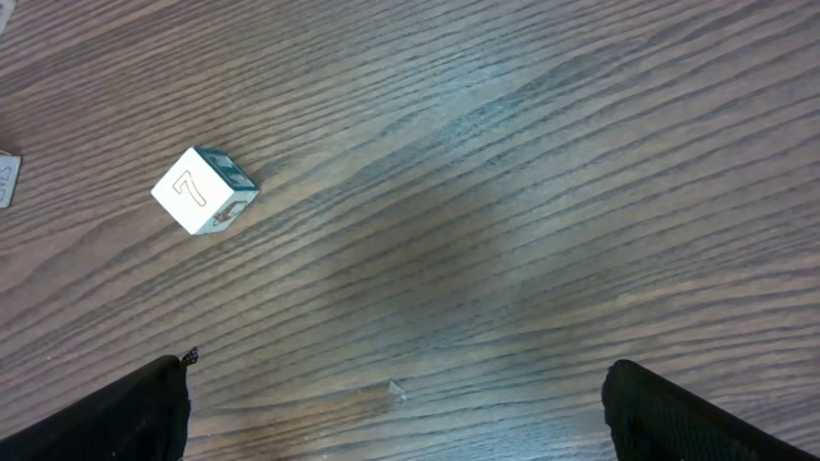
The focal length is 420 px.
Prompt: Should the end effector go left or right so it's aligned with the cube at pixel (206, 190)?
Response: Left.

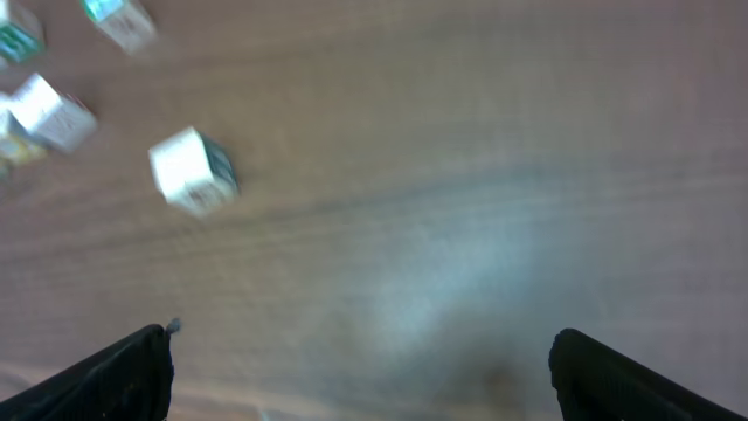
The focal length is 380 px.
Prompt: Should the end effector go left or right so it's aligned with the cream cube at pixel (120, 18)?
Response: Left.

